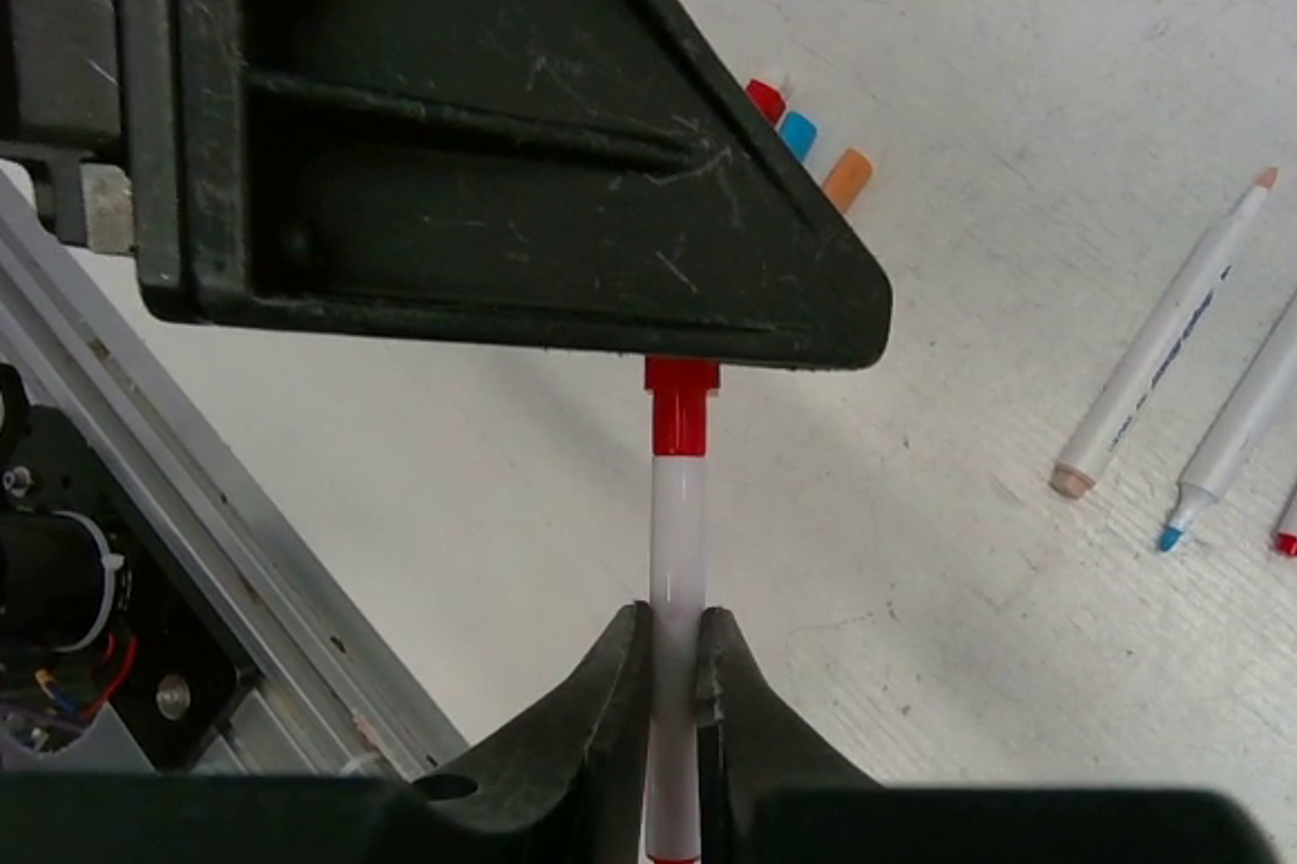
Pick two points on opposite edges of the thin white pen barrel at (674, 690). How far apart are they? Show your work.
Real span ≈ 6.5 cm
Opposite edges: (672, 858), (679, 459)
Span in pixels = √((679 - 672)² + (858 - 459)²) = 399 px
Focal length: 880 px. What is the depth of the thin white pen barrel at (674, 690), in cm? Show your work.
Distance from the camera = focal length × real span / span in pixels = 880 × 6.5 / 399 = 14.3 cm
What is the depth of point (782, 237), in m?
0.11
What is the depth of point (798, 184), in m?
0.11
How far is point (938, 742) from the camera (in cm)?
28.9
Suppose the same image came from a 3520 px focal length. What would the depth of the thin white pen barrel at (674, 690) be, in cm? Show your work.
Distance from the camera = focal length × real span / span in pixels = 3520 × 6.5 / 399 = 57.3 cm
